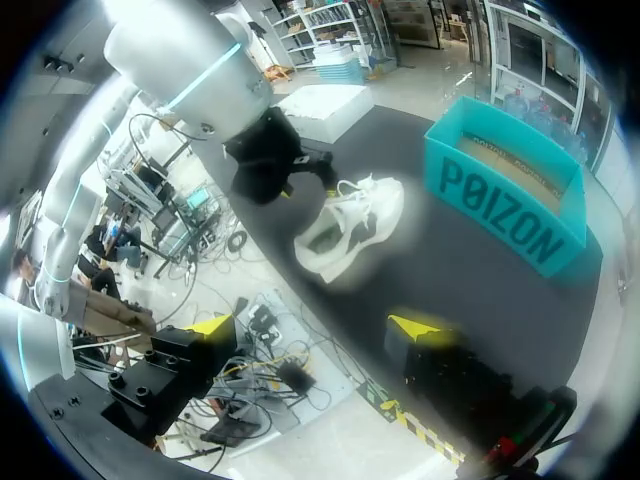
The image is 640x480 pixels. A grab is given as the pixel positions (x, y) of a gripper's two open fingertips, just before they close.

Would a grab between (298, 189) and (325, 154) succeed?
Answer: Yes

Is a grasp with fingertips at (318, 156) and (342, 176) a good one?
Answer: Yes

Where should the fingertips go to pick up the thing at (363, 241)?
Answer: [[301, 174], [337, 174]]

